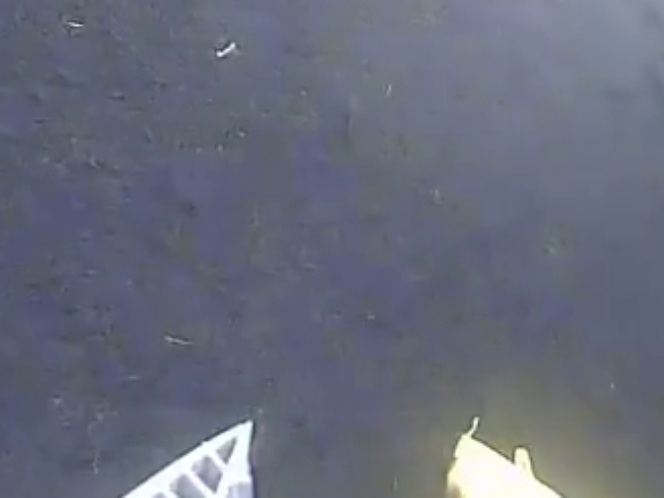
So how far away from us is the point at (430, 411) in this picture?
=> Approx. 0.230 meters
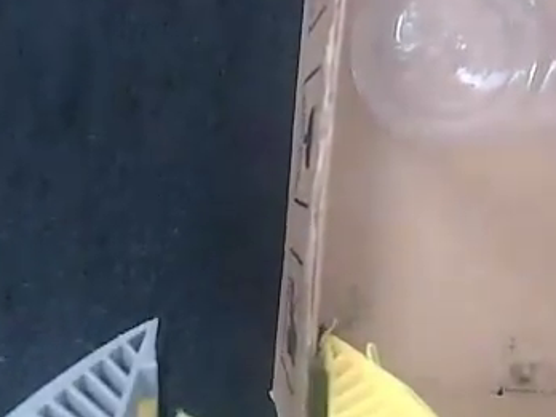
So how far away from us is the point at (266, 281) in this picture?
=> Approx. 0.155 meters
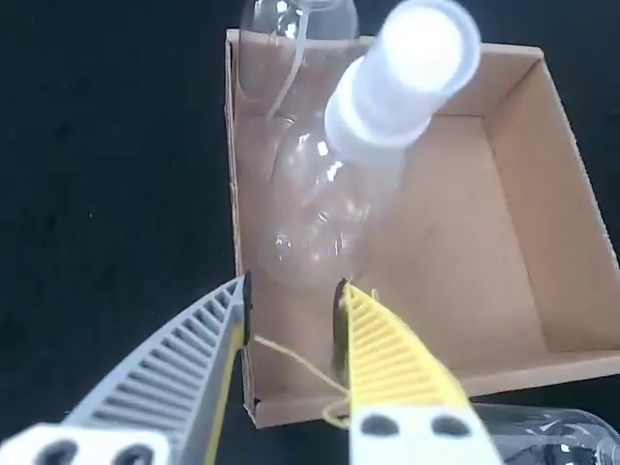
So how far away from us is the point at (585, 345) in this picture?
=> Approx. 0.202 meters
